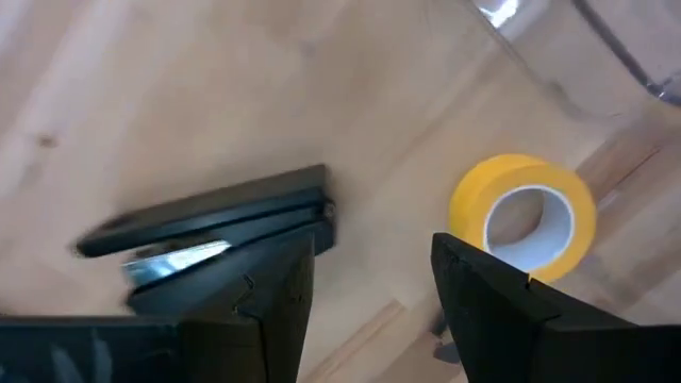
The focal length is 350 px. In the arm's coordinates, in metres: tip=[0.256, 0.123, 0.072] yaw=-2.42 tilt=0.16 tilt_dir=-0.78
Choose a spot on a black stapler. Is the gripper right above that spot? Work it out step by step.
Black stapler: at (213, 230)
Spot straight below the gripper: (364, 201)
Gap right in the picture ≈ -0.075 m
Gap up in the picture ≈ -0.010 m
Picture right, in the arm's axes = (cos(yaw), sin(yaw)) = (cos(-2.42), sin(-2.42)) = (-0.751, -0.661)
Picture up, in the arm's axes = (-sin(yaw), cos(yaw)) = (0.661, -0.751)
Move = gap right × picture right + gap up × picture up = -0.075 × (-0.751, -0.661) + (-0.010) × (0.661, -0.751) = (0.050, 0.057) m
Goal = tip + move = (0.256, 0.123) + (0.050, 0.057) = (0.306, 0.180) m
Distance to move = √(0.050² + 0.057²) = 0.076 m
Lined up (within 0.02 m)? 0.076 ≥ 0.02, so no
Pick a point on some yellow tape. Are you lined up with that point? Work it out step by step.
Yellow tape: at (522, 216)
Spot straight below the gripper: (364, 201)
Gap right in the picture ≈ 0.088 m
Gap up in the picture ≈ -0.010 m
Picture right, in the arm's axes = (cos(yaw), sin(yaw)) = (cos(-2.42), sin(-2.42)) = (-0.751, -0.661)
Picture up, in the arm's axes = (-sin(yaw), cos(yaw)) = (0.661, -0.751)
Move = gap right × picture right + gap up × picture up = 0.088 × (-0.751, -0.661) + (-0.010) × (0.661, -0.751) = (-0.073, -0.051) m
Goal = tip + move = (0.256, 0.123) + (-0.073, -0.051) = (0.183, 0.072) m
Distance to move = √((-0.073)² + (-0.051)²) = 0.089 m
Lined up (within 0.02 m)? 0.089 ≥ 0.02, so no
